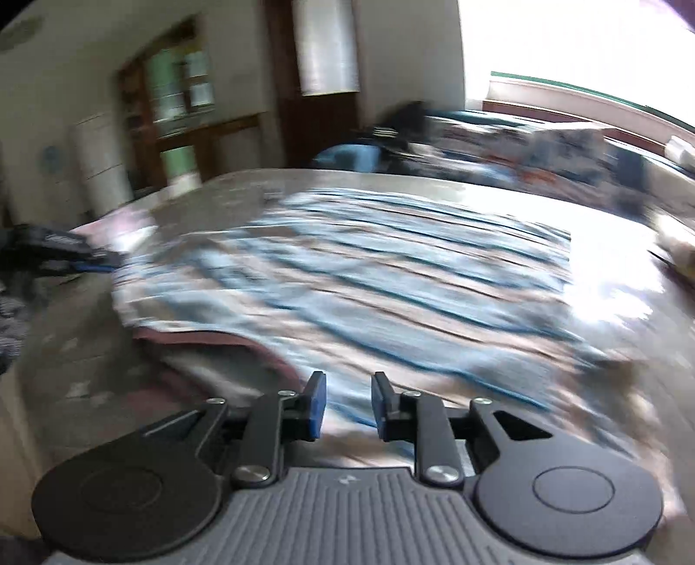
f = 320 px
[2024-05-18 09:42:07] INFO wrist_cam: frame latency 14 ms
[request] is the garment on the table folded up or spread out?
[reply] It's spread out across the table, a bit rumpled.
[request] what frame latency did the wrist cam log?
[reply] 14 ms
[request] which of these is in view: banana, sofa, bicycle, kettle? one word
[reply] Sofa
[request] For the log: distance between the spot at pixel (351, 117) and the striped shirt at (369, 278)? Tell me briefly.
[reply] The distance is about 244 cm.
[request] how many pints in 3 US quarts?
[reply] 3 US quarts is 6 US pints.
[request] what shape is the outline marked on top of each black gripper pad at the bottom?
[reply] round, like an oval
